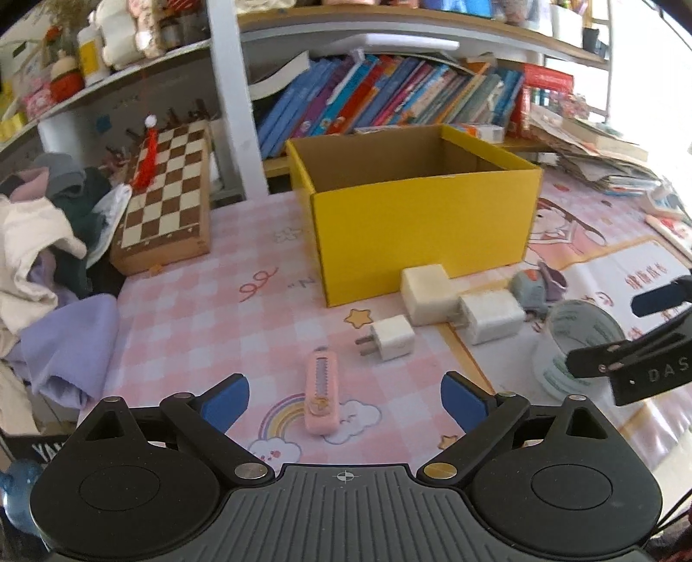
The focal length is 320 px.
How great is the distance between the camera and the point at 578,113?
59.6 cm

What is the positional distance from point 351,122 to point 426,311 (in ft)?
1.477

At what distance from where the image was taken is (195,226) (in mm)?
374

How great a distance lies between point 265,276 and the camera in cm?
35.8

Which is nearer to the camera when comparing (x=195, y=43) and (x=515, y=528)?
(x=515, y=528)

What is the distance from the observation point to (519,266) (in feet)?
1.110

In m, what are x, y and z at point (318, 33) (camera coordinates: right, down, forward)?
(-0.068, -0.616, 0.560)

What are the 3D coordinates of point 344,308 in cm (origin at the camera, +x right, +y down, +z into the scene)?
(-0.2, 1.0, 30.9)

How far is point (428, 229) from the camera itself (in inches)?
10.98

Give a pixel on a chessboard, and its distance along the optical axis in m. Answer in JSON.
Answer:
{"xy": [166, 199], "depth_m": 0.392}

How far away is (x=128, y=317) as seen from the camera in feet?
1.061

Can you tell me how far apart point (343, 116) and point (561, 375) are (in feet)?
1.879

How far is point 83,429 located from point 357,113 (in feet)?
2.078

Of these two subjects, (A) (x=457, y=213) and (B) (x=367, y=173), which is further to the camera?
(B) (x=367, y=173)

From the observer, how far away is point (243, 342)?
0.936 feet

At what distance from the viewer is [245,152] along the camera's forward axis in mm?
480

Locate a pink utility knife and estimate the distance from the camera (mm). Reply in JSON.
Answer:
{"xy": [321, 391], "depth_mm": 225}

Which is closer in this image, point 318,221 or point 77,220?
point 318,221

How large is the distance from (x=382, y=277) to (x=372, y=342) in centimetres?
7.5
